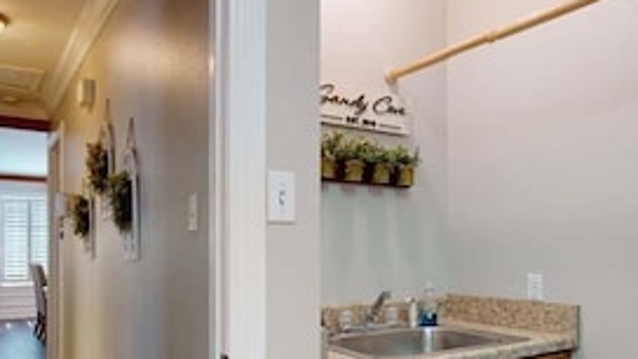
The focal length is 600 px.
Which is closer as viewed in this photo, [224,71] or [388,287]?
[224,71]

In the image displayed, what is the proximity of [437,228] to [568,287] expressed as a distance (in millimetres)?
646

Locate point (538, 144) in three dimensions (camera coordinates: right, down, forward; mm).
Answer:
(824, -126, 2167)

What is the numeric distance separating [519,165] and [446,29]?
76cm

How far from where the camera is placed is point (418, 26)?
258cm

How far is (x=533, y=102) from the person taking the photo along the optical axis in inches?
86.7

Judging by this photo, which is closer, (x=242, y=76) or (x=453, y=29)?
(x=242, y=76)

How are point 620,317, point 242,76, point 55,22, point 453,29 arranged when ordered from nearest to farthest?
point 242,76, point 620,317, point 453,29, point 55,22

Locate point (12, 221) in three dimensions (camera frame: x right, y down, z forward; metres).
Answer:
(-4.96, 0.76, 10.49)

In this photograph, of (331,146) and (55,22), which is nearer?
(331,146)

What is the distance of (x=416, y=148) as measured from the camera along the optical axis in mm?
2500

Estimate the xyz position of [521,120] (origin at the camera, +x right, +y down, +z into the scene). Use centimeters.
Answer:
(78, -22, 224)

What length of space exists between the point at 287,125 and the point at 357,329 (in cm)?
113

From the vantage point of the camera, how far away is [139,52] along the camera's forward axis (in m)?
2.53

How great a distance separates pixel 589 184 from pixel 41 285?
24.7ft

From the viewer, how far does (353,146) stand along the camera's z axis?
2264mm

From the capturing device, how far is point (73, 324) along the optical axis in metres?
4.05

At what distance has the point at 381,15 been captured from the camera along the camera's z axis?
2483 millimetres

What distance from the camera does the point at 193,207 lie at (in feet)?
5.98

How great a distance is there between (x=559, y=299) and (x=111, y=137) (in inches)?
83.9

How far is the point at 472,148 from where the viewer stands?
8.07 feet

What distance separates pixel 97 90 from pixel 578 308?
2.60 metres

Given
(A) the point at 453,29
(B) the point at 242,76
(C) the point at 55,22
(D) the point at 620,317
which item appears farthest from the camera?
(C) the point at 55,22
